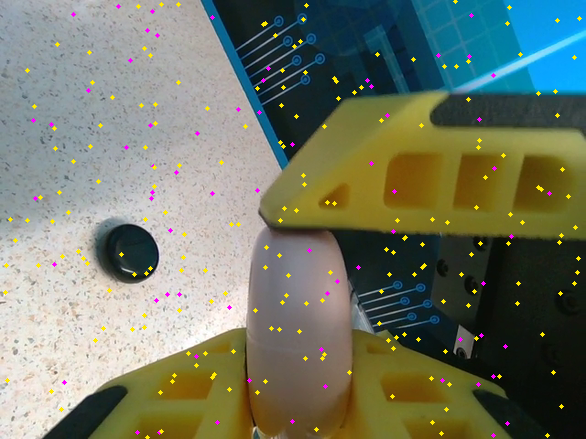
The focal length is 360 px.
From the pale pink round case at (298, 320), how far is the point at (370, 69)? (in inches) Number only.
24.5

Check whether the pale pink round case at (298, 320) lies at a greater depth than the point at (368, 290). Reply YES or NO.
NO

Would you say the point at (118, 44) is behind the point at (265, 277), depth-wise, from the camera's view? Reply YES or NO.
YES

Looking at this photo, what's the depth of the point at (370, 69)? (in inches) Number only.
23.7

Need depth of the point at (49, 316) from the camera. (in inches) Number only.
9.1

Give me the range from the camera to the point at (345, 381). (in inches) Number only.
2.5

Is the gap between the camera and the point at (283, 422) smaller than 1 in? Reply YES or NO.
NO

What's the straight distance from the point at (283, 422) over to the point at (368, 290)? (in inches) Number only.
27.0

